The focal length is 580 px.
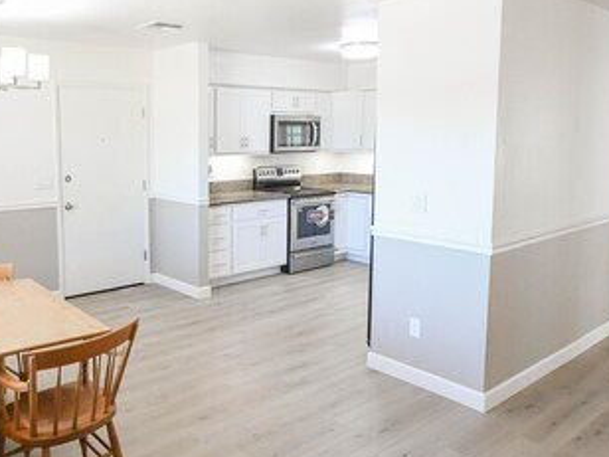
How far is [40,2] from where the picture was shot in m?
3.34

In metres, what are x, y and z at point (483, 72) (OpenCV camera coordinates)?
(0.95, -0.87, 3.41)

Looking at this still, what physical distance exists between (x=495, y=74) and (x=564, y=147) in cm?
99

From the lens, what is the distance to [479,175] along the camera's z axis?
351 centimetres

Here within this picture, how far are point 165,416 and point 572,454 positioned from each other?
211 cm

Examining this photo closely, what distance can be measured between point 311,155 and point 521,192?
4.07 metres

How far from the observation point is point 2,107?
450cm

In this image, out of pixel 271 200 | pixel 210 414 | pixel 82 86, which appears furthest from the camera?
pixel 271 200

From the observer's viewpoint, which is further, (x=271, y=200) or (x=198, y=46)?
(x=271, y=200)

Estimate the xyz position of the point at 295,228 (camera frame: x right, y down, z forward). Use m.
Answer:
(-0.14, -0.01, 6.58)

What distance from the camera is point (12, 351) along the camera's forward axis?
2244 millimetres

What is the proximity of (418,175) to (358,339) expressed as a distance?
1557mm

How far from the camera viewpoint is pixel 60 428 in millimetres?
2272

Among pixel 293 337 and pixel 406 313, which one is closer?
pixel 406 313

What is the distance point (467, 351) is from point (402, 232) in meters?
0.79

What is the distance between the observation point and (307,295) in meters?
5.85

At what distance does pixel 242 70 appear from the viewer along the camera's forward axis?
6.18m

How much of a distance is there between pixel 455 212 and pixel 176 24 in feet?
7.99

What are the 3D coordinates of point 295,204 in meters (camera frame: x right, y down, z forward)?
(-0.14, -0.27, 6.53)

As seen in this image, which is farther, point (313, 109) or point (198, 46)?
point (313, 109)

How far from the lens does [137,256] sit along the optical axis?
18.9 ft

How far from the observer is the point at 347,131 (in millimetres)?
7349

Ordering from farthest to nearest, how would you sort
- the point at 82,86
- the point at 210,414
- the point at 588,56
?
the point at 82,86
the point at 588,56
the point at 210,414
